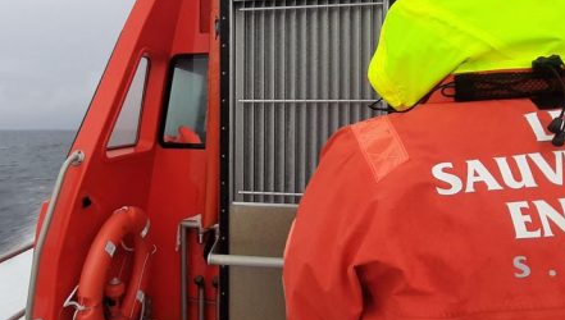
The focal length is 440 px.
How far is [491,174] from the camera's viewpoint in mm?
763

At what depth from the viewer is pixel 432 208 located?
2.41 feet

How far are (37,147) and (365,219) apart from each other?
51.8m

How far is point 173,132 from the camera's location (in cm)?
320

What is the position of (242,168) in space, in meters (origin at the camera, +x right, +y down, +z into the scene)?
(-0.16, 0.03, 1.74)

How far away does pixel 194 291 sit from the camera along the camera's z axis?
10.1 feet

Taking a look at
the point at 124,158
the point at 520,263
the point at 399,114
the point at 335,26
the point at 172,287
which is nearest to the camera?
the point at 520,263

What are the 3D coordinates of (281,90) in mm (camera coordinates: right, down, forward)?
(-10, -277, 1700)

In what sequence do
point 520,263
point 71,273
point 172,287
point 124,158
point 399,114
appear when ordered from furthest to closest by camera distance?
point 172,287, point 124,158, point 71,273, point 399,114, point 520,263

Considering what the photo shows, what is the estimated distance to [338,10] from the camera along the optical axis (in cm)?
165

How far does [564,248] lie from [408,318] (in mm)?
269

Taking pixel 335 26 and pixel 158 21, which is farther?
pixel 158 21

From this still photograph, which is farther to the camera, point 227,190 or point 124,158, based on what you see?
point 124,158

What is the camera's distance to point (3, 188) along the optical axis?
19.7 meters

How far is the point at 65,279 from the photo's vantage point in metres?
2.13

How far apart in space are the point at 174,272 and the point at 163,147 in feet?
2.88

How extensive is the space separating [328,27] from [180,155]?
5.82 ft

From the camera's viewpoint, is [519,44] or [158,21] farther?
[158,21]

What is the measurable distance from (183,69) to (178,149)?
23.5 inches

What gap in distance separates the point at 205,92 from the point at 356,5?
6.10 feet

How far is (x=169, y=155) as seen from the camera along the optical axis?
3.11m

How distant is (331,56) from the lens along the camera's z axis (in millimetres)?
1680

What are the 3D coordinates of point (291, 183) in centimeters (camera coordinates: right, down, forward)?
(3, 9, 172)
